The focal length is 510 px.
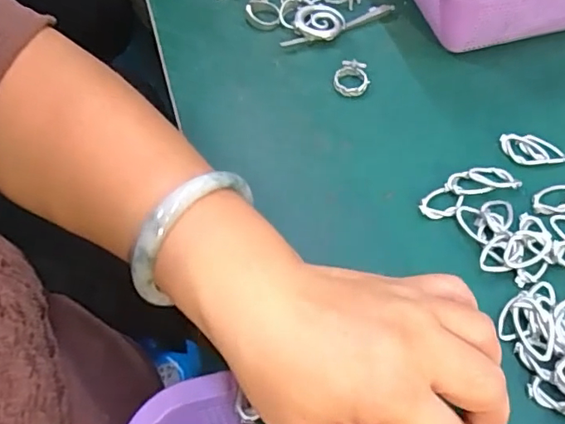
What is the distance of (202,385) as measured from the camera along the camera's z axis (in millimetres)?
290

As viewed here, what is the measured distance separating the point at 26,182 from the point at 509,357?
0.840 ft

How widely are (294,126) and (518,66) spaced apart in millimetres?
180

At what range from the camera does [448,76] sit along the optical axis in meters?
0.356

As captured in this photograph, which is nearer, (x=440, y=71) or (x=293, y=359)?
(x=293, y=359)

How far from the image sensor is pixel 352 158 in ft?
1.081

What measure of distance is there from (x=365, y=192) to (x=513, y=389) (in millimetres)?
136

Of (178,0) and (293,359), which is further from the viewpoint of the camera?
(178,0)

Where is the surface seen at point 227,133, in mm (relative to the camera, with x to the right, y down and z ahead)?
(-35, -54, 352)

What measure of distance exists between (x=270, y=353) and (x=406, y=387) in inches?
2.09

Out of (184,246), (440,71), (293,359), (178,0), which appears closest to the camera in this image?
(293,359)

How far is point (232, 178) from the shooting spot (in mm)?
251

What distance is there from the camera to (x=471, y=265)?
280mm

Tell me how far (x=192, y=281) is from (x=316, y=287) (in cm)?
5.1

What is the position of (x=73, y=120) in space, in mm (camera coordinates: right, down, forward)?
(-94, -44, 254)

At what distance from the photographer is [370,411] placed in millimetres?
194

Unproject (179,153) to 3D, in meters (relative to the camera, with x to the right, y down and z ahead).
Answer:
(-0.047, -0.029, 0.256)

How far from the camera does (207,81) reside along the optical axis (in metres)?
0.373

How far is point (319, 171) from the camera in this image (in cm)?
32.9

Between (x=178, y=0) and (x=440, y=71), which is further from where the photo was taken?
(x=178, y=0)

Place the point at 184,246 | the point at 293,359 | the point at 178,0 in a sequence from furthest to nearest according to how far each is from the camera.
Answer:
the point at 178,0, the point at 184,246, the point at 293,359

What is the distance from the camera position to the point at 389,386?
19.3cm

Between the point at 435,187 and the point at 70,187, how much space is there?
0.199 meters
